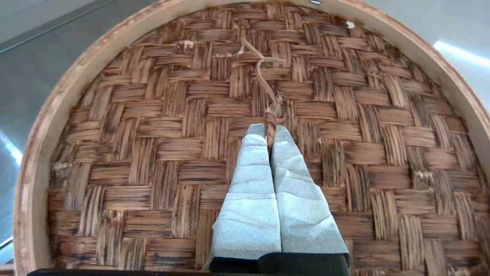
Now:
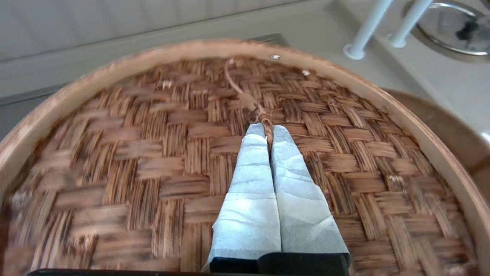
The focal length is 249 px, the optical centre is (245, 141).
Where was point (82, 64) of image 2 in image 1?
out of view
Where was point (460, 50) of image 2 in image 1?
out of view
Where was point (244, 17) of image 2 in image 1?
out of view
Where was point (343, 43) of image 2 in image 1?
out of view
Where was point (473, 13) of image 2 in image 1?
out of view
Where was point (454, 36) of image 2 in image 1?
out of view
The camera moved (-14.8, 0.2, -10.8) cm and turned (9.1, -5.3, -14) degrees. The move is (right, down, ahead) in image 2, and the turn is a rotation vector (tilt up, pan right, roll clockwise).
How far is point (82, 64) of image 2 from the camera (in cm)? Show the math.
Match in image 1: out of view, so can't triangulate
Estimated depth: about 56.5 cm
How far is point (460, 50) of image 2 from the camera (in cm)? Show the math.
Match in image 1: out of view, so can't triangulate
Estimated depth: about 72.2 cm
